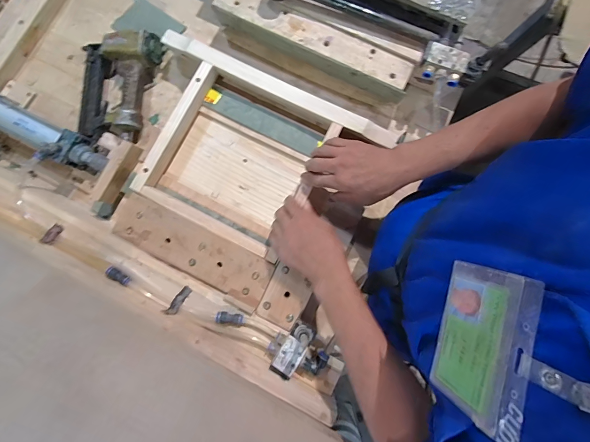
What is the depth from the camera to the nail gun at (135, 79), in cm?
62.5
